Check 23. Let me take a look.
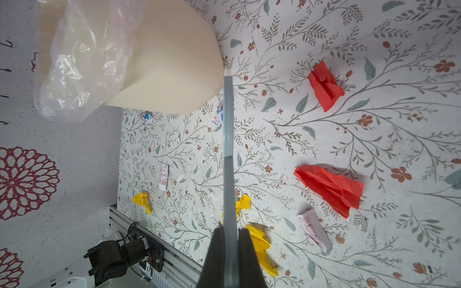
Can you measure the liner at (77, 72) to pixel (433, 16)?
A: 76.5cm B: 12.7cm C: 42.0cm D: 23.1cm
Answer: C
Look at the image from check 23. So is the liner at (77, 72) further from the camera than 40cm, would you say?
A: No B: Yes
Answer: A
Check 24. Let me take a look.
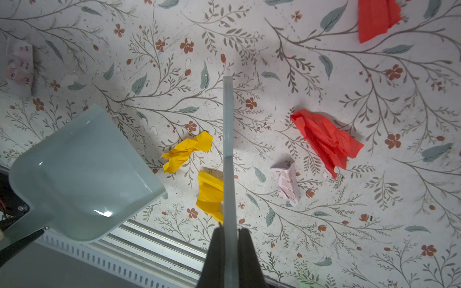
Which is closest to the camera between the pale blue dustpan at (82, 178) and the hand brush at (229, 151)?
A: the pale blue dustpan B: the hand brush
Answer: B
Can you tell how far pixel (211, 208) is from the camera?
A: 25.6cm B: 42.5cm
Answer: A
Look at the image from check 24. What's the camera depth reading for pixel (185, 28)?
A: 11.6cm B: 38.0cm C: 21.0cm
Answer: C
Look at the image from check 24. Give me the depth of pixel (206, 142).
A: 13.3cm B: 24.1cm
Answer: B
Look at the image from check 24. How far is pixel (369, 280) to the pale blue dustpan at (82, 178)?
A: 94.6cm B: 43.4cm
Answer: B
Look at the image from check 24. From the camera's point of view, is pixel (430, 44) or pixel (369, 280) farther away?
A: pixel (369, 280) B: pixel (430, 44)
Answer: A
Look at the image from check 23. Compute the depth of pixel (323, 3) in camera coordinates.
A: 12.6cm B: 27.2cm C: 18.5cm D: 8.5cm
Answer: B
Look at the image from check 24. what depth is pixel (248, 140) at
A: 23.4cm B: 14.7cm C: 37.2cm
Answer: A
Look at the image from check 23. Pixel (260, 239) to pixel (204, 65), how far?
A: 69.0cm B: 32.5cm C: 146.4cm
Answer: B
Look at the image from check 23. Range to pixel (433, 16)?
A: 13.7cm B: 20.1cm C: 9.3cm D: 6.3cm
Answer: B
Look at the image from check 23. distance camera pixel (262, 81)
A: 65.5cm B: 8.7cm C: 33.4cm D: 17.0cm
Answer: C
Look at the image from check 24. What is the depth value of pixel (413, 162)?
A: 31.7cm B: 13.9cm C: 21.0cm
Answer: C
